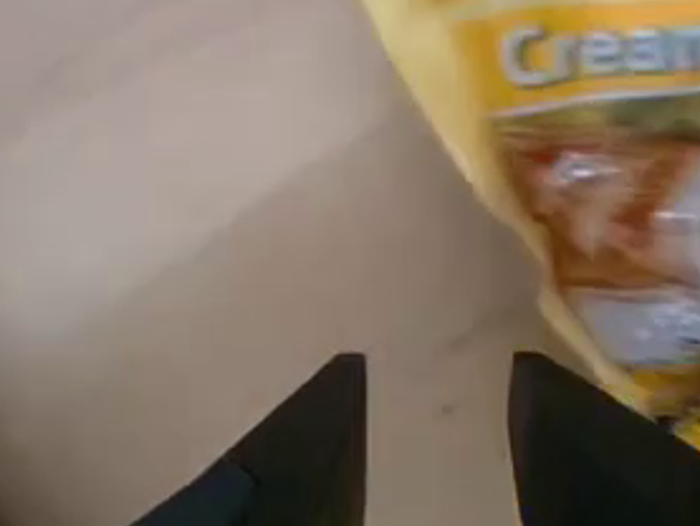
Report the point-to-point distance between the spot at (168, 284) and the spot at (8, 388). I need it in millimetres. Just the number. 44
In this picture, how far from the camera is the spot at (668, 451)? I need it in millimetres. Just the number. 76
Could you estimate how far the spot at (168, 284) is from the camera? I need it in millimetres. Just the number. 175
